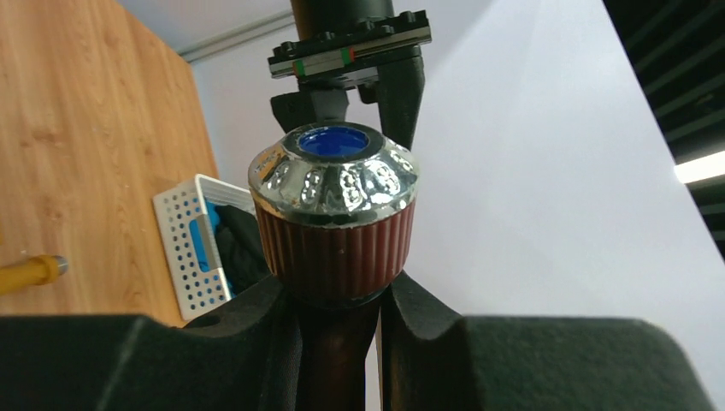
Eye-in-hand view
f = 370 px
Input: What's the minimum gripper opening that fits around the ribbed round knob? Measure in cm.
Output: 3.4 centimeters
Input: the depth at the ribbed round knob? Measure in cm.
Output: 7.3 centimeters
